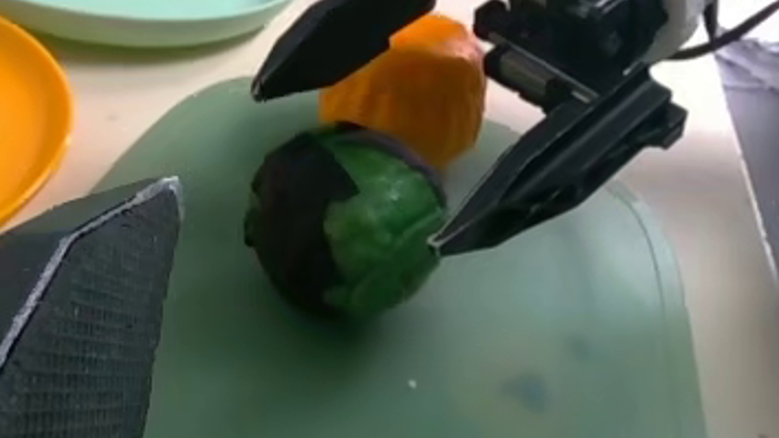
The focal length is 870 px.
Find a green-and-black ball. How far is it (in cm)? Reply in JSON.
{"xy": [348, 207], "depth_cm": 23.6}
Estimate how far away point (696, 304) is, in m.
0.32
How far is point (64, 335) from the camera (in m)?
0.07
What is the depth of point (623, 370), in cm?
27.9
